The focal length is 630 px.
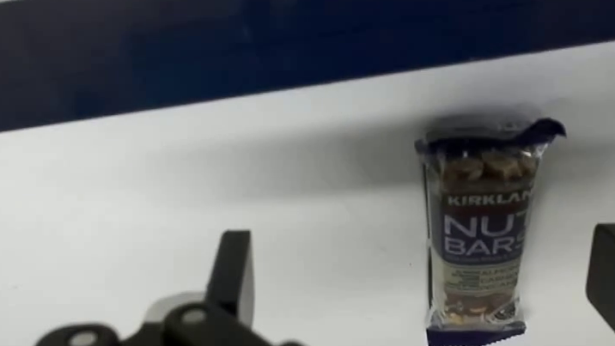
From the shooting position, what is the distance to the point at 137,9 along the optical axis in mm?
223

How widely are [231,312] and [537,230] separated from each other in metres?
0.17

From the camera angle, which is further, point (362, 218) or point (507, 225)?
point (362, 218)

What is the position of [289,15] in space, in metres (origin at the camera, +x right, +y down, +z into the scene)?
(-0.006, -0.052, 0.208)

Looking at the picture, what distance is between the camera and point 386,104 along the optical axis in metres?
0.19

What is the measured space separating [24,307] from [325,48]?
0.18 metres

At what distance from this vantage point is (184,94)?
19.2 centimetres

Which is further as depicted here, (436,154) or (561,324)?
(561,324)

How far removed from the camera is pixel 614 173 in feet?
0.73

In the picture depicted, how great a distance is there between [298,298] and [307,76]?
0.12 metres

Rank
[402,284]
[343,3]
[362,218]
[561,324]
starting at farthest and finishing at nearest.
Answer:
1. [561,324]
2. [402,284]
3. [362,218]
4. [343,3]

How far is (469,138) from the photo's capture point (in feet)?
0.65

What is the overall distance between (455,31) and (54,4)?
0.482ft

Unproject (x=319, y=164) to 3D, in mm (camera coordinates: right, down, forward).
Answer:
(4, -3, 212)

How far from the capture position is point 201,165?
0.687ft

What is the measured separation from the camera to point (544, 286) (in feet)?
0.93

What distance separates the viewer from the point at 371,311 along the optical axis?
29.4 cm

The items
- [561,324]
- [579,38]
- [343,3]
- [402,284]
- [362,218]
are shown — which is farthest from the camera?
[561,324]

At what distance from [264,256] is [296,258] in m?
0.01

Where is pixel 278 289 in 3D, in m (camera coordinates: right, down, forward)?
(-0.013, 0.051, 0.274)

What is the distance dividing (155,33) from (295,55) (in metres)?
0.05

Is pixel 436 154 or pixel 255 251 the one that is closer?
pixel 436 154

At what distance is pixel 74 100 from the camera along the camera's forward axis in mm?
198
